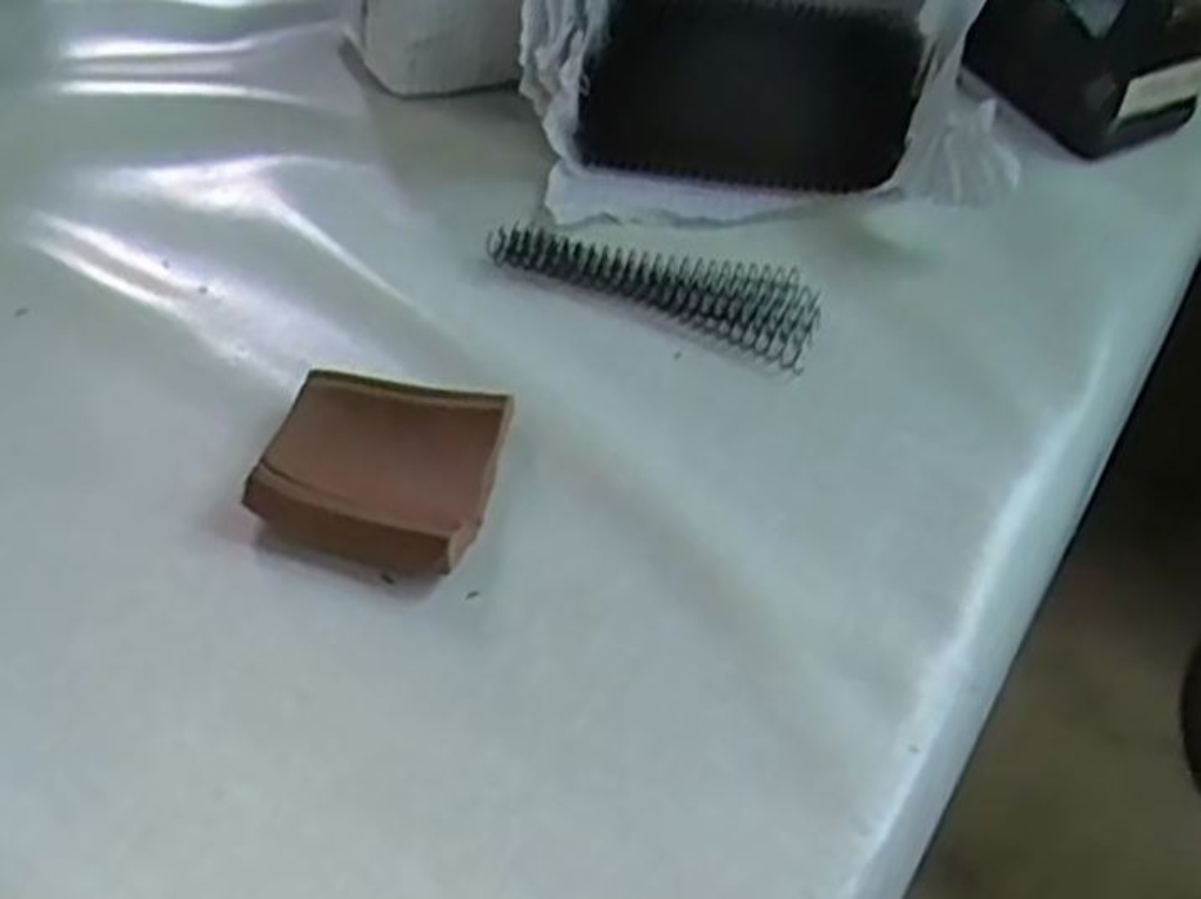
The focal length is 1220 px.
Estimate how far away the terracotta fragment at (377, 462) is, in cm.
49.5
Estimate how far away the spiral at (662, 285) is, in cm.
57.6
